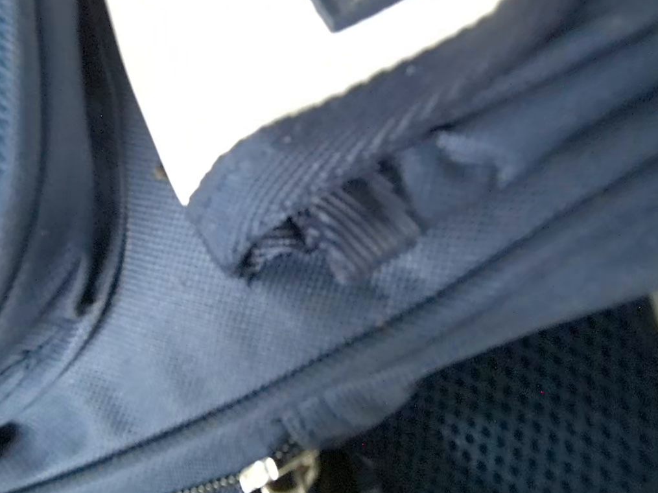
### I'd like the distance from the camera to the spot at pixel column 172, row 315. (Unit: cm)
7.3

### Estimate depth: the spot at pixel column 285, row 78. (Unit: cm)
5.9

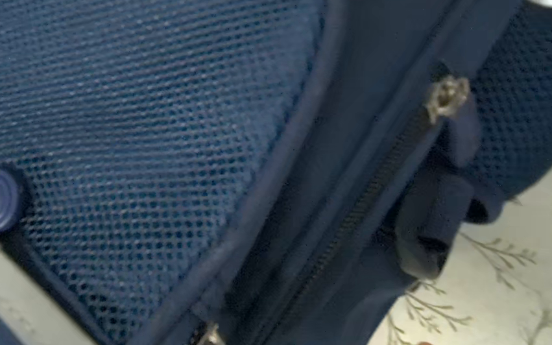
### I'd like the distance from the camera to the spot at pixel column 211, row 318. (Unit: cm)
9.2

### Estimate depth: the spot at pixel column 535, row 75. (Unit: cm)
16.4

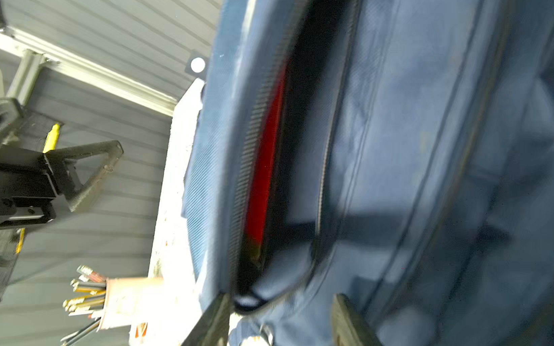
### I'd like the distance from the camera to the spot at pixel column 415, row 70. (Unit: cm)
8.1

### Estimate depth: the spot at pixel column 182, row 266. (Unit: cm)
50.2

